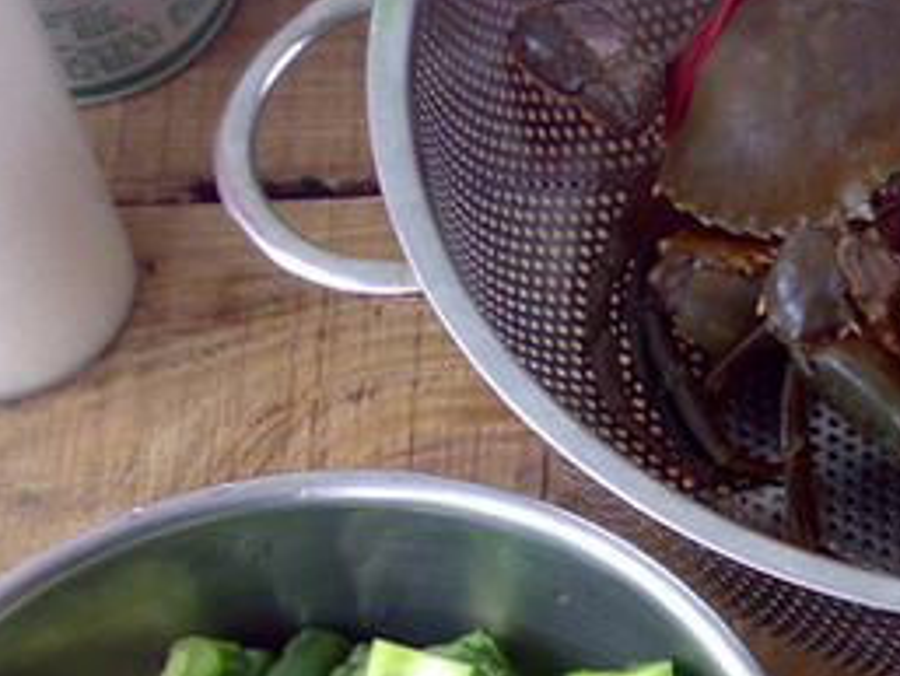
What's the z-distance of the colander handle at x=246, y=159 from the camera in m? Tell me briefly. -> Close to 0.536m.
